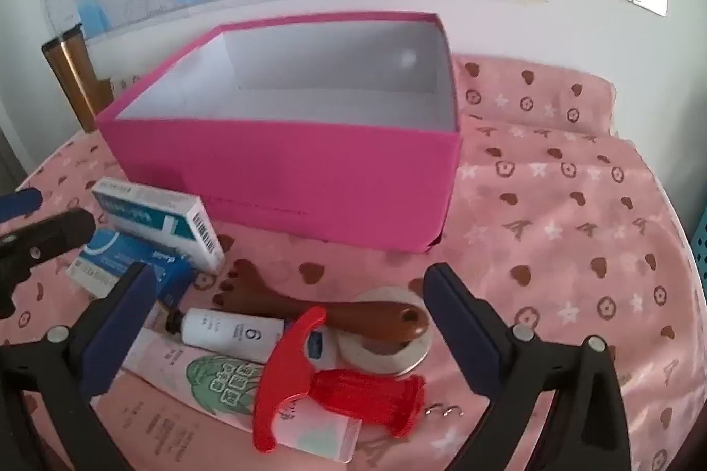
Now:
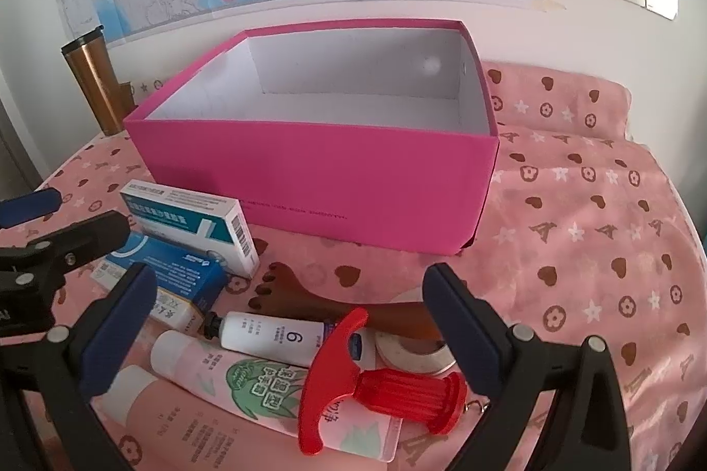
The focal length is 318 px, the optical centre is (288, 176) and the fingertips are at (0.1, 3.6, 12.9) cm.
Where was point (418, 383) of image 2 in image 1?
[375, 384]
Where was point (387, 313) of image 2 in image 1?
[349, 311]
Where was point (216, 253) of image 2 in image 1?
[182, 250]
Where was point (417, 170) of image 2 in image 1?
[377, 166]
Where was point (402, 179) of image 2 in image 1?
[363, 175]
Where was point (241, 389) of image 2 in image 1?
[201, 385]
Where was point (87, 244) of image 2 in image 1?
[50, 239]
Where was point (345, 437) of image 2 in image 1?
[302, 436]
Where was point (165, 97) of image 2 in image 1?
[136, 95]
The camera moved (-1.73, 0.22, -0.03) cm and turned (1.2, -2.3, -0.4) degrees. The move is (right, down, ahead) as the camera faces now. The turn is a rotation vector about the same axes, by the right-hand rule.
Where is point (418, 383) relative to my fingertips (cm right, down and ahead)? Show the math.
In image 1: (375, 384)
Lens distortion: too large to triangulate
Estimated depth: about 12.1 cm
Right of the camera: about 6.4 cm
Down from the camera: about 10.1 cm
From the fingertips = (right, down, depth) - fingertips = (6.4, 10.1, 12.1) - (0.1, 3.6, 12.9) = (6.3, 6.5, -0.8) cm
If I closed now, would that point be between the fingertips? no
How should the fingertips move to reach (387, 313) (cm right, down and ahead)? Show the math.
In image 1: (349, 311)
Lens distortion: too large to triangulate
Estimated depth: about 16.1 cm
Right of the camera: about 5.6 cm
Down from the camera: about 7.7 cm
From the fingertips = (right, down, depth) - fingertips = (5.6, 7.7, 16.1) - (0.1, 3.6, 12.9) = (5.5, 4.1, 3.2) cm
If I closed now, would that point be between the fingertips? no
